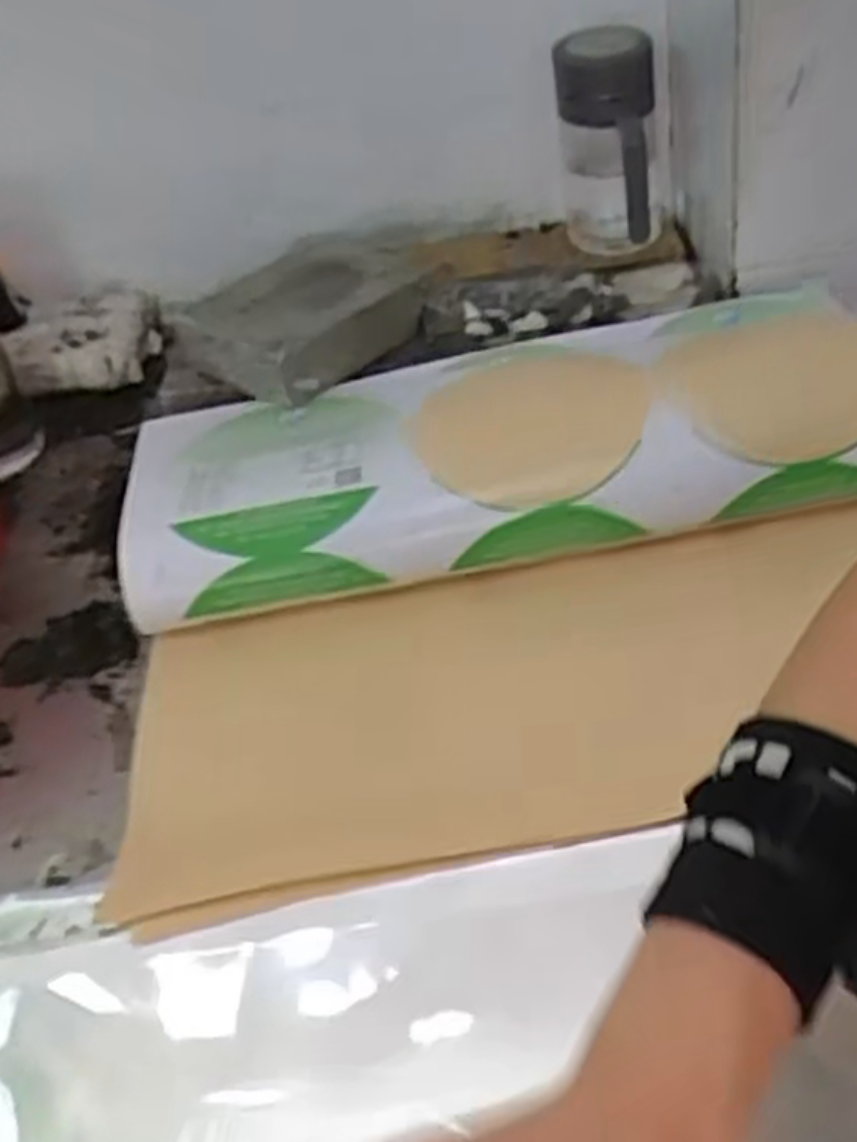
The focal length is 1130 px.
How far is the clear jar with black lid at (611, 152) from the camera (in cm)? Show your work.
Opposite edges: (599, 24), (620, 251)
Real size: about 17.9 cm
Size in the image = sqrt((620 - 599)^2 + (251 - 24)^2) = 228 px
Depth = focal length * real size / size in the image = 1130 * 17.9 / 228 = 88.7 cm
